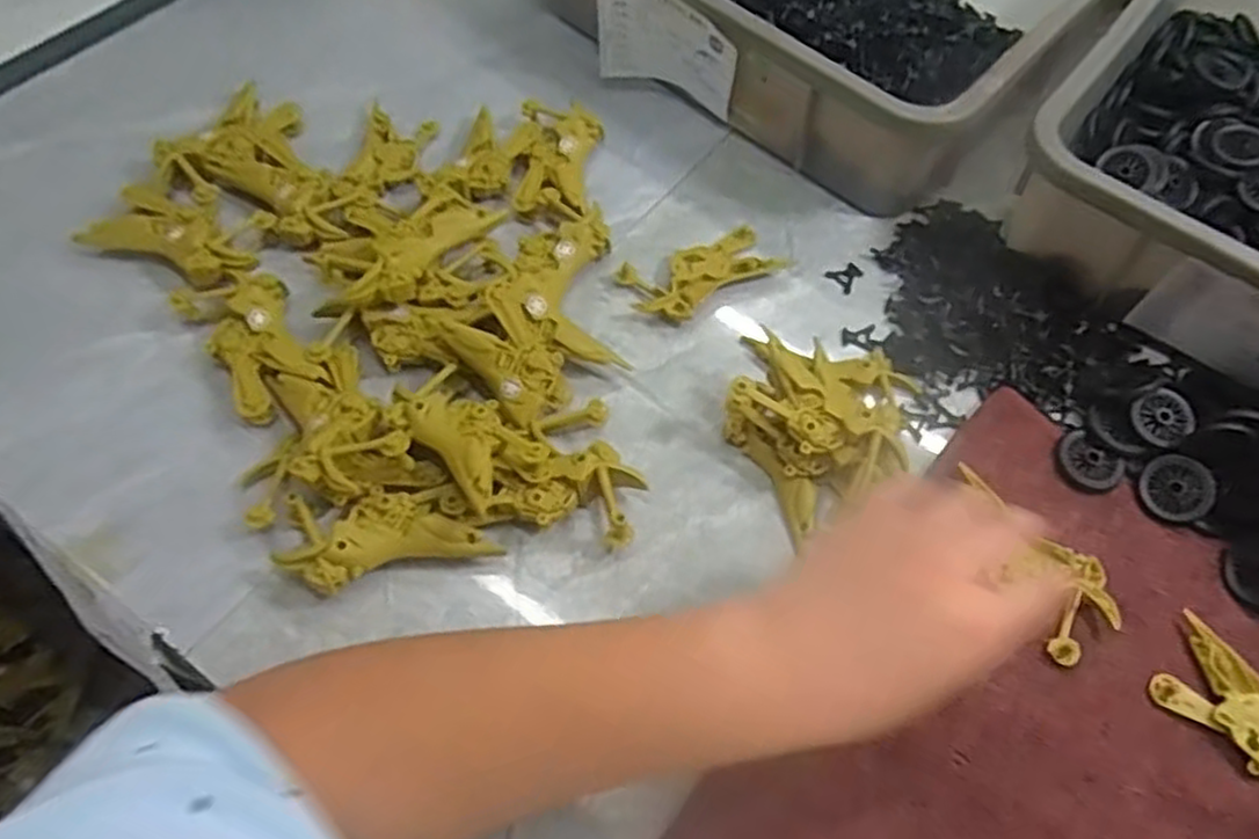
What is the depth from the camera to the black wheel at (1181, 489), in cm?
45.6
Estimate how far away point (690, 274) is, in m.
0.512
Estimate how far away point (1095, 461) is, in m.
0.464
